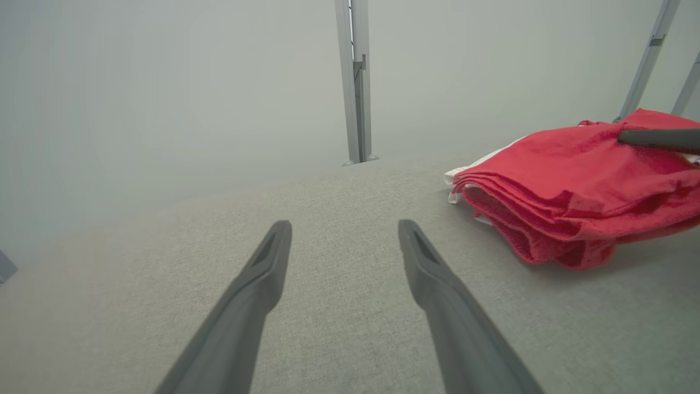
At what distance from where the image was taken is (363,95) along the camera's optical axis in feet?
2.250

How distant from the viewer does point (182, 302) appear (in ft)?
0.688

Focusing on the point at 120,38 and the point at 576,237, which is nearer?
the point at 576,237

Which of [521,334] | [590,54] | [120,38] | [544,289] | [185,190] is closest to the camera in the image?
[521,334]

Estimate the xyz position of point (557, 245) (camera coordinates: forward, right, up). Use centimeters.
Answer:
(19.3, 15.2, -2.7)

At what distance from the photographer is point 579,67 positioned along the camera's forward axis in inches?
31.42

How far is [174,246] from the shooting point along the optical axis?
27.6cm

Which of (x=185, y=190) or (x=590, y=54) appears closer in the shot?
(x=185, y=190)

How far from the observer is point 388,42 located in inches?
25.09

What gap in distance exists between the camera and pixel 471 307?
66 millimetres

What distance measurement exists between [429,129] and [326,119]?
0.309 m

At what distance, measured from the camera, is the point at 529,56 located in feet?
2.430

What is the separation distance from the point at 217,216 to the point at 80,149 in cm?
50.7

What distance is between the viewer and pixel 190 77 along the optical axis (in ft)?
1.823

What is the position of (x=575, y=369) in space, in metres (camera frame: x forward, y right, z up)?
(0.150, 0.131, -0.094)

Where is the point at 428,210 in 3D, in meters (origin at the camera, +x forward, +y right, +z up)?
(0.282, 0.082, -0.002)

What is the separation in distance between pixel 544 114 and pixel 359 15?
679 mm

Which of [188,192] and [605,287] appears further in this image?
[188,192]

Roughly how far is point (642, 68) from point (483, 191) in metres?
1.156

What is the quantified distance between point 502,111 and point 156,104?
91.7 centimetres

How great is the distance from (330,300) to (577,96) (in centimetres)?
109.7

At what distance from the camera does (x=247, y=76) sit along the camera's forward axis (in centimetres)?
58.6

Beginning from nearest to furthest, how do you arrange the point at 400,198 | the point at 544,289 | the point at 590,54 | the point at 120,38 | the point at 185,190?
the point at 544,289 < the point at 400,198 < the point at 120,38 < the point at 185,190 < the point at 590,54
